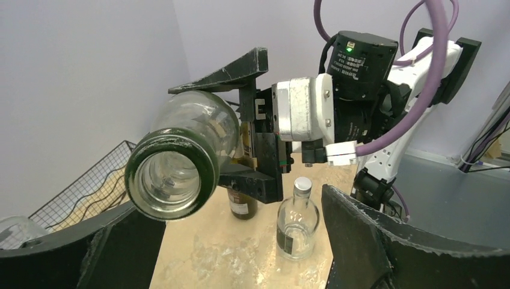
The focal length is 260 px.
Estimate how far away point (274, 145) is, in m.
0.222
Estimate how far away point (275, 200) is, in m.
0.225
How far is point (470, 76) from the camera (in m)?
0.659
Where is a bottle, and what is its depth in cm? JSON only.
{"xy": [298, 211], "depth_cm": 52.4}
